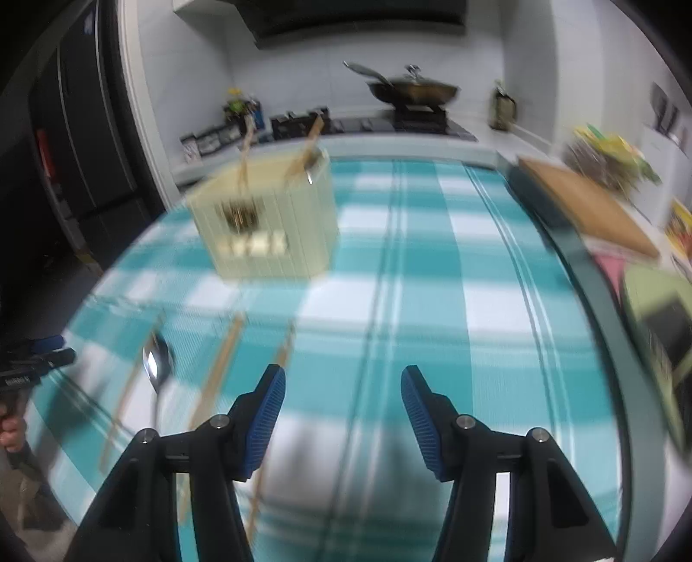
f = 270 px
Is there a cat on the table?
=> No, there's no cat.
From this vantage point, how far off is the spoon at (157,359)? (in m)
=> About 0.234 m from the camera.
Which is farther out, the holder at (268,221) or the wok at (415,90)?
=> The wok, by depth.
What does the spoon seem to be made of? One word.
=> Metal
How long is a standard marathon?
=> About 42.2 kilometres.
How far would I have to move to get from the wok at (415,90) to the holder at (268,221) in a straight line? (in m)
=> roughly 0.707 m
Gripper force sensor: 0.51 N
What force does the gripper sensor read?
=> The gripper force sensor reads 0.51 N.
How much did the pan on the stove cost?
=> Can't tell from the photo.
